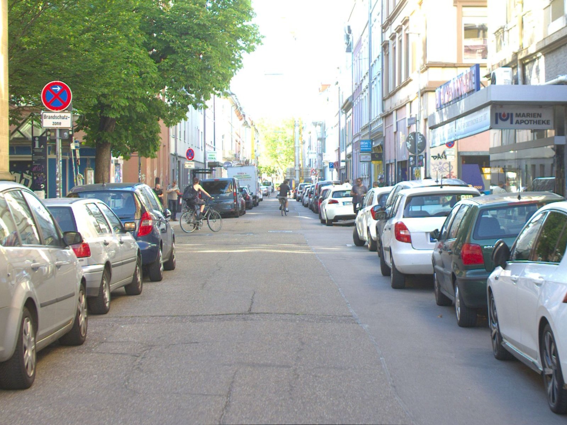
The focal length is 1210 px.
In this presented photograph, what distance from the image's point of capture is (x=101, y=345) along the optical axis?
1171cm

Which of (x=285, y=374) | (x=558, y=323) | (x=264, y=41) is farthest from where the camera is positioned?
(x=264, y=41)

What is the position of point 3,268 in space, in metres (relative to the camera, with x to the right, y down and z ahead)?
(-1.98, 0.39, 8.60)

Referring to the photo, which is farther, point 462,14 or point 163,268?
point 462,14

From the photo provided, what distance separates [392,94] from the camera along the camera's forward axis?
6825cm

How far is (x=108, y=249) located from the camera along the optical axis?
1456cm

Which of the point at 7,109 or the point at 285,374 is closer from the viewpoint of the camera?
the point at 285,374

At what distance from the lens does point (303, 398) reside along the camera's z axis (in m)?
8.63

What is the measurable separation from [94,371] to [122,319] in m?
3.97

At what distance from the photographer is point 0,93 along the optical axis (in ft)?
87.1

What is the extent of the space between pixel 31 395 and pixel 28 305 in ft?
2.18

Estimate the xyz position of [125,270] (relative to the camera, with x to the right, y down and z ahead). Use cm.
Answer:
(-195, 72, 1508)

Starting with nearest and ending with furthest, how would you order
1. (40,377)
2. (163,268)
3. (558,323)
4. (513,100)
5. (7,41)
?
(558,323) → (40,377) → (163,268) → (513,100) → (7,41)

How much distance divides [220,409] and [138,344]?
3.79 meters

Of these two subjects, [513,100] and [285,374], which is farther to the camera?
[513,100]

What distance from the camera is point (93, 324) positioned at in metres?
11.8

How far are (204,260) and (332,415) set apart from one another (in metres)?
15.8

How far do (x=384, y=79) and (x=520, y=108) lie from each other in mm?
48105

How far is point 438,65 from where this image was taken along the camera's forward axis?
4546 cm

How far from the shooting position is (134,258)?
1572 centimetres

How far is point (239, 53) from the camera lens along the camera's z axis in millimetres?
42880

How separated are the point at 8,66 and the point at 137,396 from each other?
19837 mm

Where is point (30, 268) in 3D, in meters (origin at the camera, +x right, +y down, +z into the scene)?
(-1.89, 0.41, 9.11)
